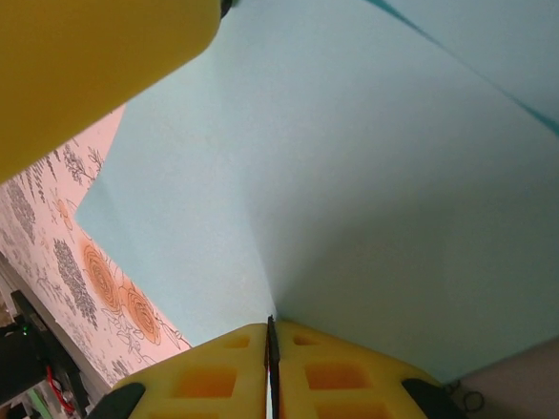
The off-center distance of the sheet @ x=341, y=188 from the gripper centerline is 0.01m to the right.
